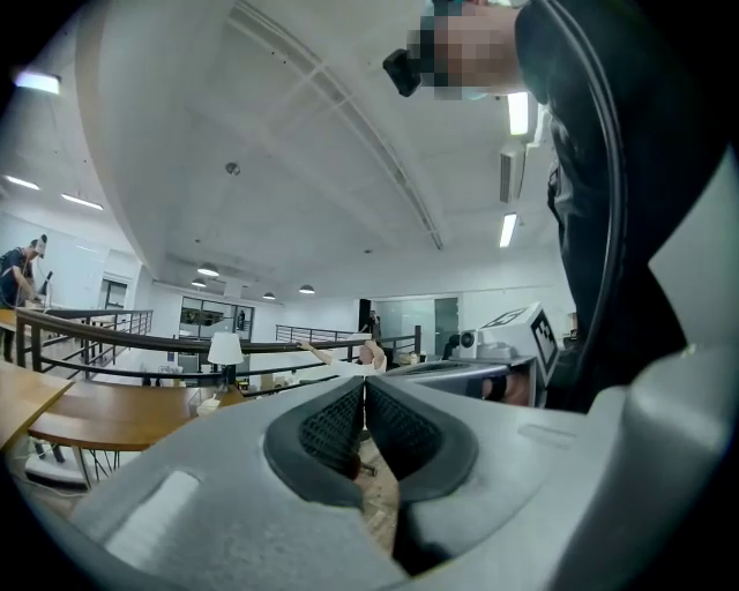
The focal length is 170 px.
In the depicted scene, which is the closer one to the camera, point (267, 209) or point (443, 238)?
point (267, 209)

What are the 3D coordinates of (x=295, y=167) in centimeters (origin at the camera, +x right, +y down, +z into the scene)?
(-119.8, -208.9, 239.0)

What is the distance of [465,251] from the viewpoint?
449.4 cm

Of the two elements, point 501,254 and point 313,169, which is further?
point 501,254

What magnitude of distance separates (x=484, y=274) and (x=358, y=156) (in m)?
4.161

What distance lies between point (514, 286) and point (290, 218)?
5.849 metres

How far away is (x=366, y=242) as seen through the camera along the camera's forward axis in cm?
494.3

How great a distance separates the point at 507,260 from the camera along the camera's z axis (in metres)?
3.898

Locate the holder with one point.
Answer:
(206, 404)

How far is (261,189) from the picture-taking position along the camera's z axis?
278.1 centimetres

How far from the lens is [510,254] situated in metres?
3.850

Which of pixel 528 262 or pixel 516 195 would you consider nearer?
pixel 516 195

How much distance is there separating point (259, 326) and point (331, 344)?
608.3 centimetres

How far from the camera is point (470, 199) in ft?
9.087

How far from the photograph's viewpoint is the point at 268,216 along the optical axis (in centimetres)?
360.8

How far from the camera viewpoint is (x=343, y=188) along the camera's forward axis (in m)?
2.928

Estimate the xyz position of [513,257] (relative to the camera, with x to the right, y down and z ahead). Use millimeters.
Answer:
(3882, -964, 3810)

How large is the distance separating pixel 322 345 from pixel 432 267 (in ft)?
13.587
